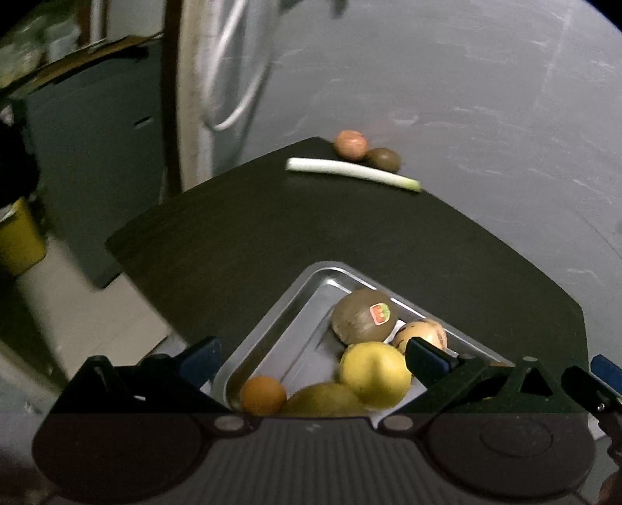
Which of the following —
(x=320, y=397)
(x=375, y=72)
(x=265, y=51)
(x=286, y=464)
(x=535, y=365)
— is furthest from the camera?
(x=265, y=51)

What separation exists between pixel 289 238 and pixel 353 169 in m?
0.20

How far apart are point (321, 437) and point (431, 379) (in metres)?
0.07

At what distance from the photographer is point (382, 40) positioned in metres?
0.39

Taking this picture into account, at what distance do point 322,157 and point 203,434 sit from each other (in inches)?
20.42

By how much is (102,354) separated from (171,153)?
0.76 metres

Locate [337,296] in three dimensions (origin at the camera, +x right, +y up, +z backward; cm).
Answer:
(2.4, -2.7, -30.8)

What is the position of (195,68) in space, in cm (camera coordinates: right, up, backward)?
(-26.3, 44.5, -48.4)

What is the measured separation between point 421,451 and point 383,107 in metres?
0.55

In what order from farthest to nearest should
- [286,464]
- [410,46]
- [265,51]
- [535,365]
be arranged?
[265,51] > [410,46] > [535,365] > [286,464]

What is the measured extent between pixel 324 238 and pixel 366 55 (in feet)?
1.21

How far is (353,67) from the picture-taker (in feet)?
1.47

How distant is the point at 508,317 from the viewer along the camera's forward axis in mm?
343

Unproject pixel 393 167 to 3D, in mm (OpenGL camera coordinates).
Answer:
(143, 188, -493)

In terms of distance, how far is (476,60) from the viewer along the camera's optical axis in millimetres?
321

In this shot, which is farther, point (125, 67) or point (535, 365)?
point (125, 67)

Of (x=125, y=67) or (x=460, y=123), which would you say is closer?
(x=460, y=123)

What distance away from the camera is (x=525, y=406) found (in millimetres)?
58

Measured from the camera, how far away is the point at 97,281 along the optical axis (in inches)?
37.20

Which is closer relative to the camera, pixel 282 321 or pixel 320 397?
pixel 320 397

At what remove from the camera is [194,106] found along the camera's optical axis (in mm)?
560

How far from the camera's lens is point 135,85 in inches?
25.61

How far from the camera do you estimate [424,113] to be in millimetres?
436
